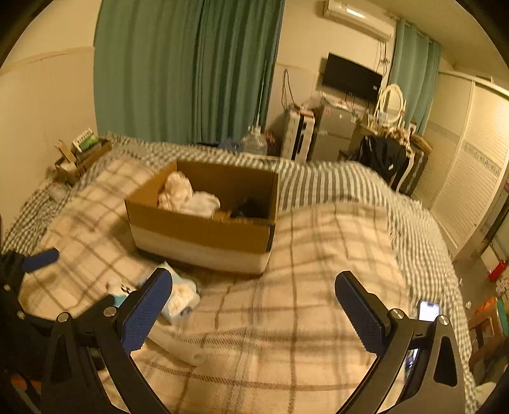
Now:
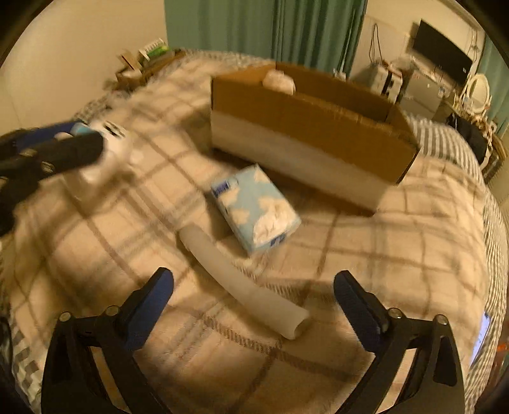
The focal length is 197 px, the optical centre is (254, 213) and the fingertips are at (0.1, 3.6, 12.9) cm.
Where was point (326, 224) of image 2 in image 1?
[223, 292]
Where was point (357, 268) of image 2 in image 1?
[241, 320]
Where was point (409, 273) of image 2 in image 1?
[281, 316]
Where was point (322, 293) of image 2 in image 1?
[213, 339]
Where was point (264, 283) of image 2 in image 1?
[182, 339]
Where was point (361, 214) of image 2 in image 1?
[251, 278]
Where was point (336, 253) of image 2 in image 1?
[224, 313]
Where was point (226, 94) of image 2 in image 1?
[135, 213]
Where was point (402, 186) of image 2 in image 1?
[289, 243]
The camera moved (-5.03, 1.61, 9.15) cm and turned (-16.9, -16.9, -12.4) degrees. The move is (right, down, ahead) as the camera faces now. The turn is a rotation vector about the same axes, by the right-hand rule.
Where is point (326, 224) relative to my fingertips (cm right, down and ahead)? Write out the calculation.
Same point in image 1: (223, 292)
Lens distortion: too large to triangulate
Depth by eye ≈ 18.4 cm
Right of the camera ≈ 7.1 cm
Down from the camera ≈ 1.0 cm
Offset = (right, down, depth) - fingertips = (7.1, 1.0, 18.4) - (0.1, 3.6, 12.9) = (7.0, -2.6, 5.5) cm
Between the fingers? no
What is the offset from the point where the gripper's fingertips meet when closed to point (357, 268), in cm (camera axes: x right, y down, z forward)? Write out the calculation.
Same point in image 1: (241, 320)
Lens distortion: too large to triangulate
Depth by eye ≈ 13.0 cm
Right of the camera ≈ 7.8 cm
Down from the camera ≈ 4.2 cm
Offset = (right, down, depth) - fingertips = (7.8, 4.2, 13.0) - (0.1, 3.6, 12.9) = (7.7, 0.6, 0.1) cm
Between the fingers? no
